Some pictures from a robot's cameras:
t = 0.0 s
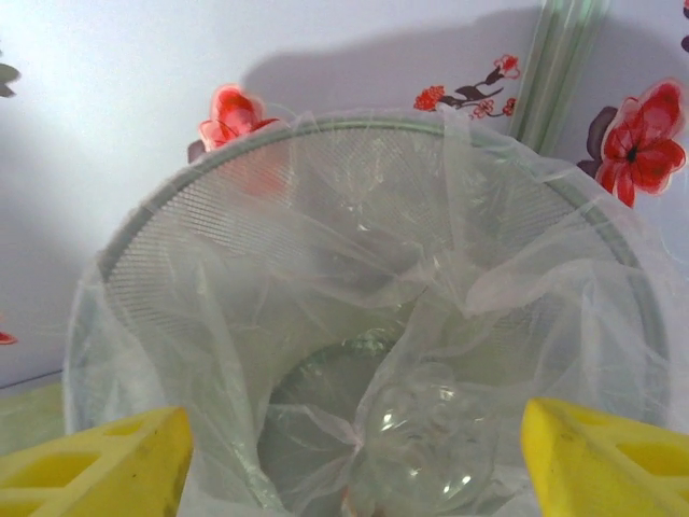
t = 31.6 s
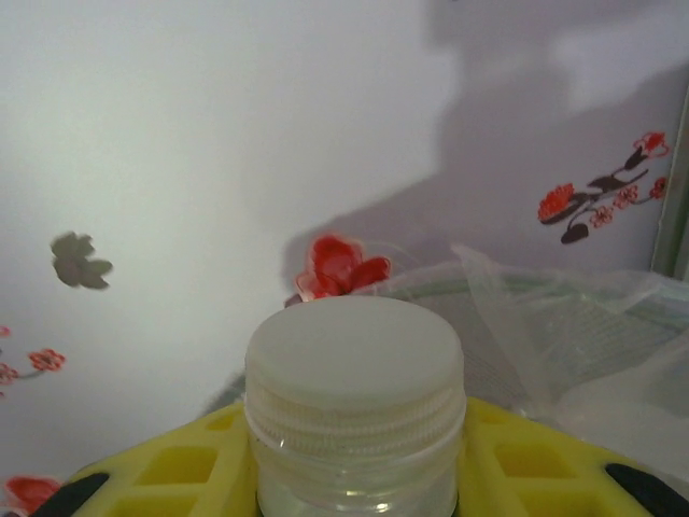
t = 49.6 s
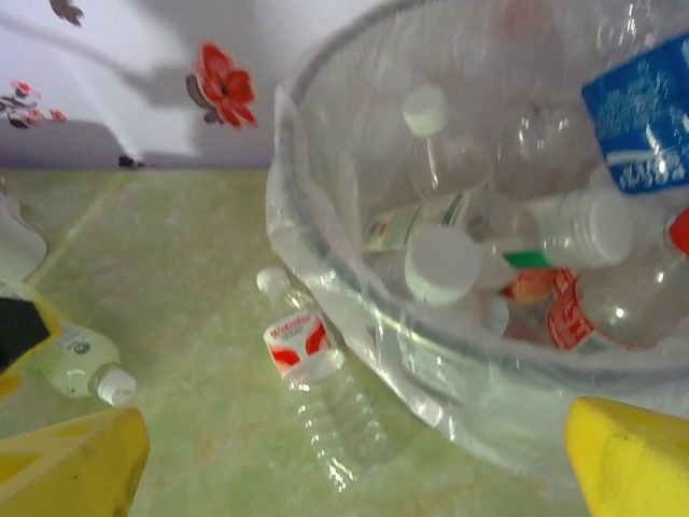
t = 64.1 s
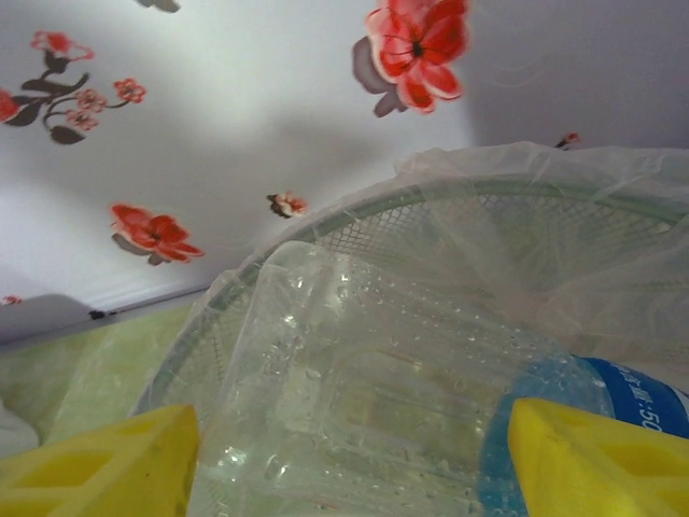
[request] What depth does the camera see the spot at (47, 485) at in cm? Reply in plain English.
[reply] In this image, the depth of the spot at (47, 485) is roughly 6.8 cm.
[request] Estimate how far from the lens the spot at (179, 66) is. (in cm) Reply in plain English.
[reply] From the viewpoint of this photo, the spot at (179, 66) is 29.6 cm away.
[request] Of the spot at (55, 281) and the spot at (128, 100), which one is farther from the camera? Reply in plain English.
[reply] Of the spot at (128, 100) and the spot at (55, 281), the one sitting further away is the spot at (55, 281).
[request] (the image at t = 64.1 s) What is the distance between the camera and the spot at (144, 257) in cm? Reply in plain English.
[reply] The spot at (144, 257) has a depth from the camera of 49.6 cm.
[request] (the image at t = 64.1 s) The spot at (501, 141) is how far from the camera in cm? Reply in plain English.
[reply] The range from the camera to the spot at (501, 141) is 38.7 cm.
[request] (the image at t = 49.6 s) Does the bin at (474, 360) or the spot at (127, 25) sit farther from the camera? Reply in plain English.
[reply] Between the bin at (474, 360) and the spot at (127, 25), the greater distance from the camera belongs to the spot at (127, 25).
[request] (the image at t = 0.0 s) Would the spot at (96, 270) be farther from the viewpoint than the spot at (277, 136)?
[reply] No.
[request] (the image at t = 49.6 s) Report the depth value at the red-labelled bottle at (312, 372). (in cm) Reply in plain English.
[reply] The z-distance from the camera to the red-labelled bottle at (312, 372) is 38.1 cm.
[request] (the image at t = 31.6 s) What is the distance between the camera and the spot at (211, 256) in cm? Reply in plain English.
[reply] The camera depth at the spot at (211, 256) is 27.3 cm.
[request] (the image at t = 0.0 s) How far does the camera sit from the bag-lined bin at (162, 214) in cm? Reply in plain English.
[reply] The estimated depth of the bag-lined bin at (162, 214) from the camera is 24.3 cm.
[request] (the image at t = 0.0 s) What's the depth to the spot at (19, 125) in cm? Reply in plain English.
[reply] The camera is separated from the spot at (19, 125) by 29.7 cm.
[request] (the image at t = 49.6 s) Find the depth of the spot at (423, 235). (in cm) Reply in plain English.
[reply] The camera is separated from the spot at (423, 235) by 18.5 cm.
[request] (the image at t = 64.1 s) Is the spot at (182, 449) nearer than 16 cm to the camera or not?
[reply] Yes.
